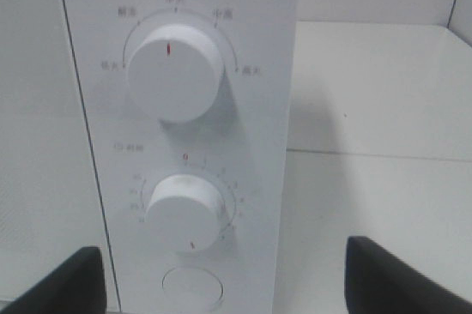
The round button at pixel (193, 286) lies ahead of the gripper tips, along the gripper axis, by 4.0 in.
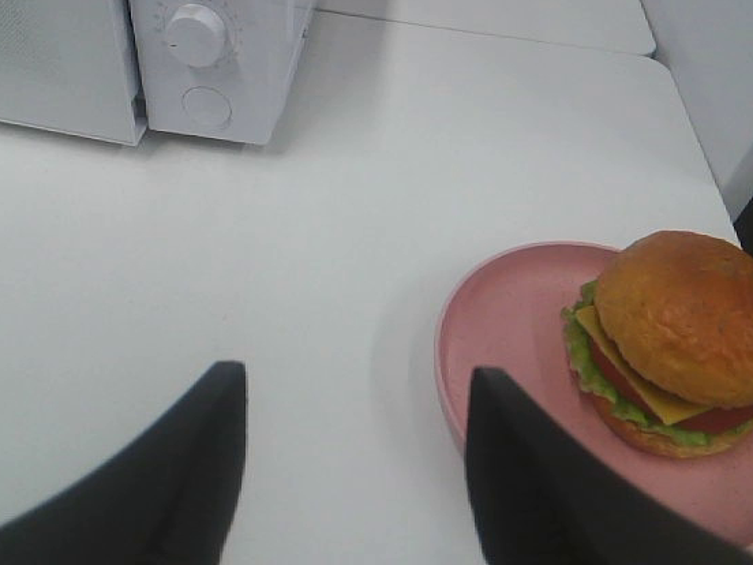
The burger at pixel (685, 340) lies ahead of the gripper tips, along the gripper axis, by 7.4 in.
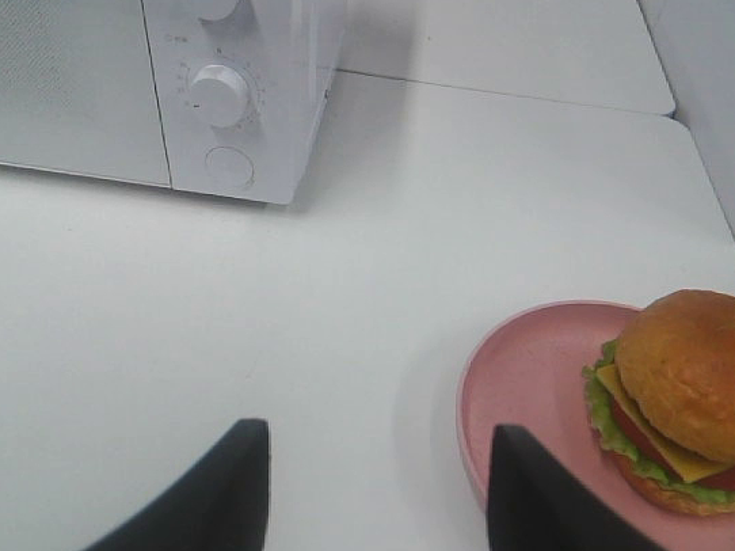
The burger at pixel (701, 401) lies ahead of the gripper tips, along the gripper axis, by 7.4 in.
